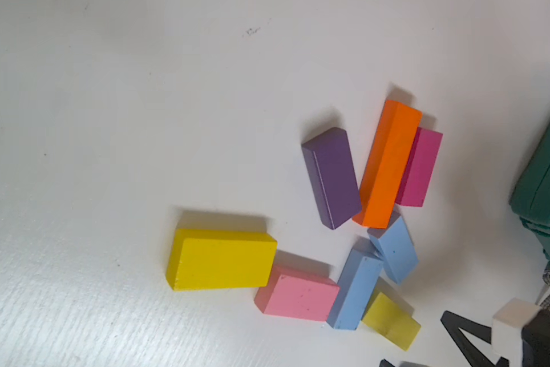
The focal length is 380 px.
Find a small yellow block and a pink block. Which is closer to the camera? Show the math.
Small yellow block: at (213, 258), depth ≈ 21.7 cm
Pink block: at (300, 294), depth ≈ 26.7 cm
Compare the depths: 21.7 < 26.7
Closer: small yellow block
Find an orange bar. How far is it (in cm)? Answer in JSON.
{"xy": [399, 120], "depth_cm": 27.6}
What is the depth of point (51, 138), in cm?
16.8
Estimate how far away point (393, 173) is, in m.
0.287
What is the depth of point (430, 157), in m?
0.309
